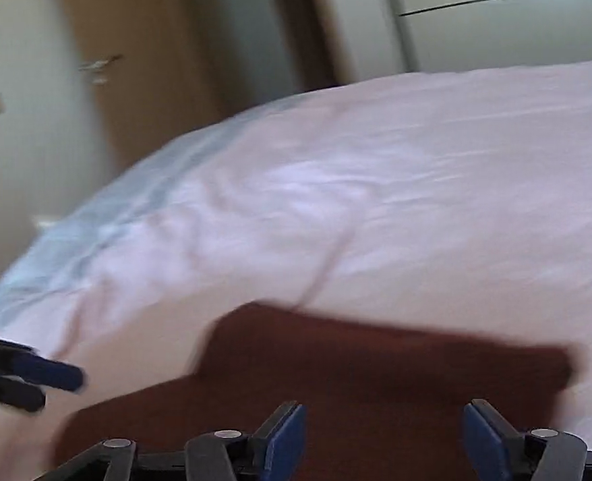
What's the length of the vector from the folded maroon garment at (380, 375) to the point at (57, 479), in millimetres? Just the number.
250
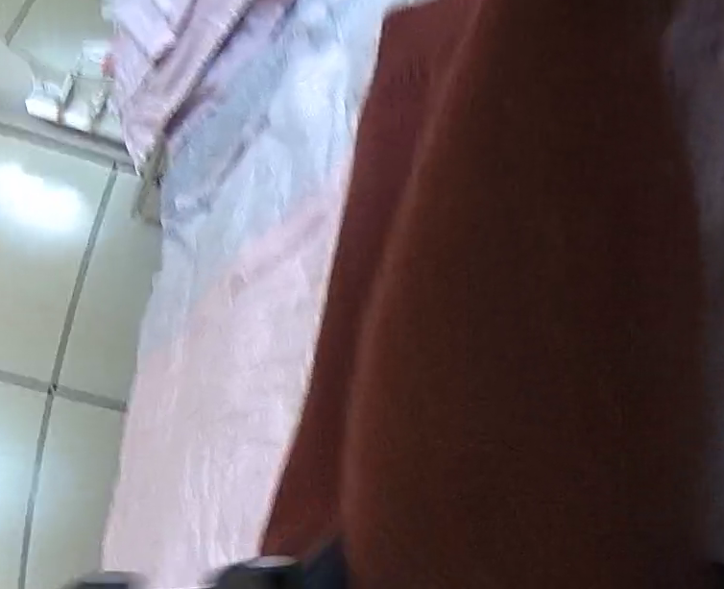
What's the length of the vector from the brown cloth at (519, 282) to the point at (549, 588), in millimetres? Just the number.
47
